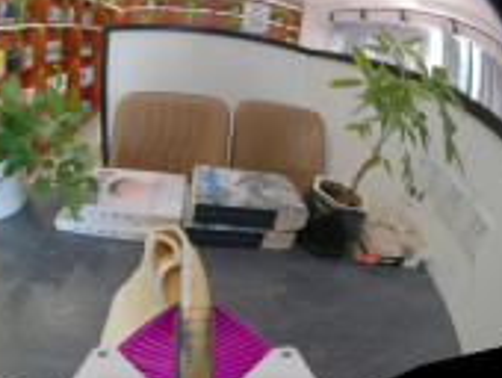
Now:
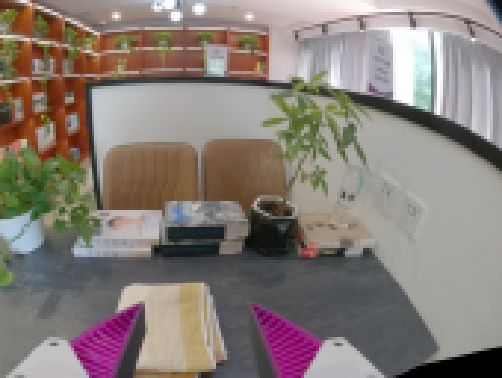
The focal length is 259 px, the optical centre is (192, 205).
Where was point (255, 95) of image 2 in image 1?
[295, 62]
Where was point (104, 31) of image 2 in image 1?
out of view
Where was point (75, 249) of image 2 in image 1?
[58, 220]
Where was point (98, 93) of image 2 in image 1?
[118, 37]
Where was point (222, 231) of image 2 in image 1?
[272, 217]
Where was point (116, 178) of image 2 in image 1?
[127, 131]
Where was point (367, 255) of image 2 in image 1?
[421, 269]
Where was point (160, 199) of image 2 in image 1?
[179, 162]
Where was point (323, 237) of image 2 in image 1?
[385, 241]
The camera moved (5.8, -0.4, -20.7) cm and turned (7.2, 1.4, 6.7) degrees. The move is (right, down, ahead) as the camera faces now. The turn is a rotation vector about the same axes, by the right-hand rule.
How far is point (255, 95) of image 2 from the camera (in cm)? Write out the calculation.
In image 1: (295, 62)
Lens distortion: too large to triangulate
Depth by eye: about 155.3 cm
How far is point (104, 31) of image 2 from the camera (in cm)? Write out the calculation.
In image 1: out of view, so can't triangulate
Depth by eye: about 387.7 cm
